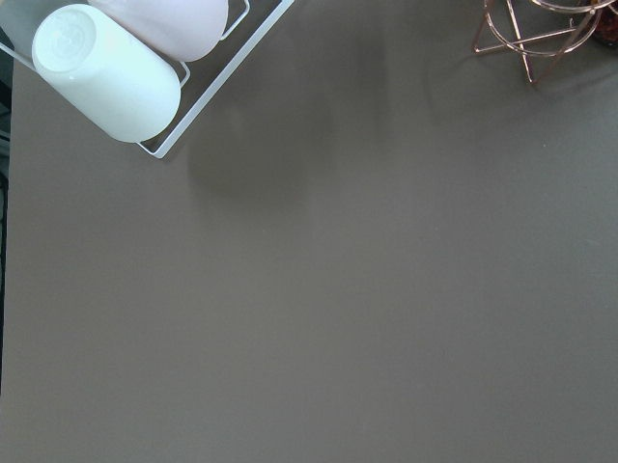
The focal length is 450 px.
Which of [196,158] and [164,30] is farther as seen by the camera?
[196,158]

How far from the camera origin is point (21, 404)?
1.422 feet

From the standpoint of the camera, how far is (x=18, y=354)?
17.32 inches

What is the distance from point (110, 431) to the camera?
417mm

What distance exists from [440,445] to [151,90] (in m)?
0.362

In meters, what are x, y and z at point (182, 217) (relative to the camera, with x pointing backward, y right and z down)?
(-0.432, -0.123, -0.016)

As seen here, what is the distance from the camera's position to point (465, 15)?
1.360 ft

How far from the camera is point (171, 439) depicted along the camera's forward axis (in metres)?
0.408

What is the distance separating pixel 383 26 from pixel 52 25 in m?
0.280

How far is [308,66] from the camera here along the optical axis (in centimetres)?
43.1

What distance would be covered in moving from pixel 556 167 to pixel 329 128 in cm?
20.2

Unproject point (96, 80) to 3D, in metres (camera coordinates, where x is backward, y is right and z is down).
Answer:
(-0.287, -0.137, -0.098)

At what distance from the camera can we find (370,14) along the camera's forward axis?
1.405 feet

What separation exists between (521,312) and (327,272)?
0.549 ft

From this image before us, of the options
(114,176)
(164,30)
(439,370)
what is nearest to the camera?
(164,30)

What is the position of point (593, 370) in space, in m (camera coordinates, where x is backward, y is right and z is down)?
(-0.365, 0.231, 0.112)

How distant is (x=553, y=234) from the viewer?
1.252 feet

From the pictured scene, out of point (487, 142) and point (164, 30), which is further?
point (487, 142)

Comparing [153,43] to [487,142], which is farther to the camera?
[487,142]

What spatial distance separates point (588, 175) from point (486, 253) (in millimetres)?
109

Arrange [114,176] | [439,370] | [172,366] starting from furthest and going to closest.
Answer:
1. [114,176]
2. [172,366]
3. [439,370]

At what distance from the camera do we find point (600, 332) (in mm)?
367

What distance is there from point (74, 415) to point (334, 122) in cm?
37.1
